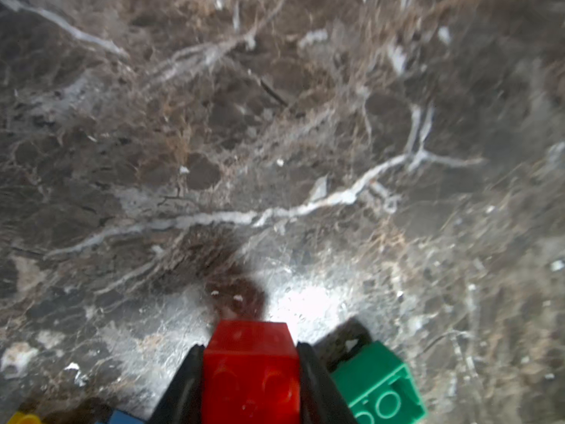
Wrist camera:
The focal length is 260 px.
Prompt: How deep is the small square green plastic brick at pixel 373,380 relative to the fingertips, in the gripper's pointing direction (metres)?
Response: 0.013 metres.

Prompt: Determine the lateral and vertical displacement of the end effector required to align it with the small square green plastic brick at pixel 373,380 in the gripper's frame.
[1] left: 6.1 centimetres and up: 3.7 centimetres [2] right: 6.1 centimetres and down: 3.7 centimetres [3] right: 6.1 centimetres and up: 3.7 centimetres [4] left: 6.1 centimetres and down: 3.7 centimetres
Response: [2]

